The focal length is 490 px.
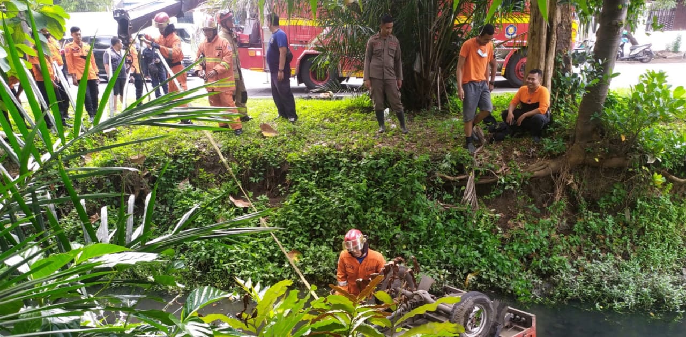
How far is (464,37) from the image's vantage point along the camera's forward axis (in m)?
7.29

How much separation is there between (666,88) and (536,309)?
2.83 meters

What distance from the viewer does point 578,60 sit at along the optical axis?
607 centimetres

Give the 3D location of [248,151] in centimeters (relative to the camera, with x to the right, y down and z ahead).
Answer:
(-126, -23, 654)

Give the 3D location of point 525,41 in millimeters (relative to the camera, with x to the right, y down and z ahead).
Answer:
(3635, -2530, 9727)

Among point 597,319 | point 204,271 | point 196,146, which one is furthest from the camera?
point 196,146

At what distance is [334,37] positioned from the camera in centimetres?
723

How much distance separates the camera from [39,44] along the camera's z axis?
1.19 meters

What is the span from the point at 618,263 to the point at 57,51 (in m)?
8.11

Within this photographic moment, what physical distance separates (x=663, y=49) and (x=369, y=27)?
10.7 metres

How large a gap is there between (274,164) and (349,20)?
94.9 inches

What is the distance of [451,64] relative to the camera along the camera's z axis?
7.48 m

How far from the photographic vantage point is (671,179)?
5891 millimetres

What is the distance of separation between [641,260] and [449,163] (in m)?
2.34

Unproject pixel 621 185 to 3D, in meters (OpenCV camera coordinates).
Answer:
(3.34, 0.20, 5.86)

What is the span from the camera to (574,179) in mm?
5922

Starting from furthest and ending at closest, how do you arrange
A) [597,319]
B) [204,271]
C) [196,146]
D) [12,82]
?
[196,146], [204,271], [597,319], [12,82]

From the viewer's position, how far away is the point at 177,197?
6242mm

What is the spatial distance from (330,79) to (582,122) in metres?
3.95

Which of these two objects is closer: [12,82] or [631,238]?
[12,82]

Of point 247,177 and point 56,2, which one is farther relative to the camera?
point 56,2

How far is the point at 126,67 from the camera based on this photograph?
7.83 meters

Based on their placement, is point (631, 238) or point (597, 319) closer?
point (597, 319)
